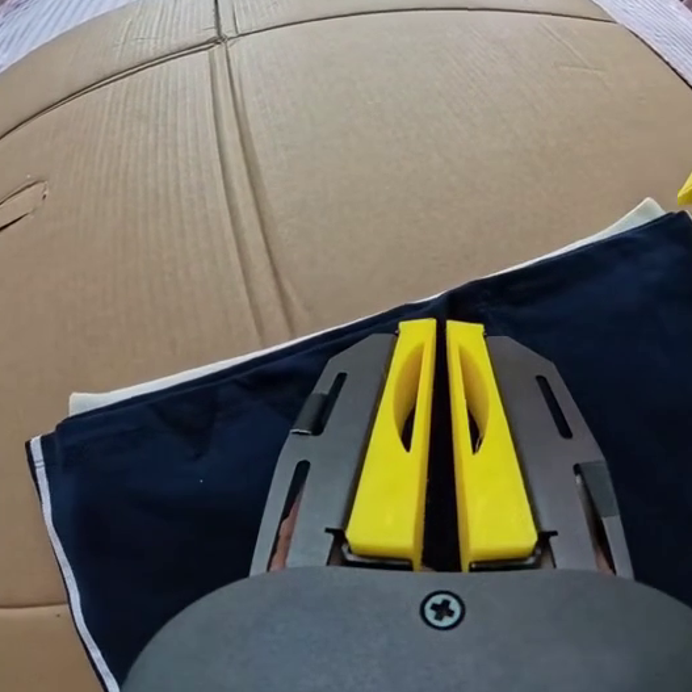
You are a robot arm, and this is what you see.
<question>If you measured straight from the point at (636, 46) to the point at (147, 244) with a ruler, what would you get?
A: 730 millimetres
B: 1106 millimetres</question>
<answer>B</answer>
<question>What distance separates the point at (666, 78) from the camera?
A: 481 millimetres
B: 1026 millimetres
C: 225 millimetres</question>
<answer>A</answer>
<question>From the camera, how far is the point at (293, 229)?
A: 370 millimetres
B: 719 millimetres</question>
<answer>A</answer>
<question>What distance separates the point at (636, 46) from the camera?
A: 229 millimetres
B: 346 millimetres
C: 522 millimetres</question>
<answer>C</answer>
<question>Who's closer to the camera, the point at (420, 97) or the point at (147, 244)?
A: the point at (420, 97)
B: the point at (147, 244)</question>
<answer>B</answer>
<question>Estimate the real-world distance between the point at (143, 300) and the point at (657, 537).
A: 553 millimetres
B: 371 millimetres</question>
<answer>A</answer>
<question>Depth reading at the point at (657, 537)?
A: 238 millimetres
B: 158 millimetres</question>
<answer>A</answer>
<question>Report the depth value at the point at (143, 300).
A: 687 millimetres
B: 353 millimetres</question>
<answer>B</answer>
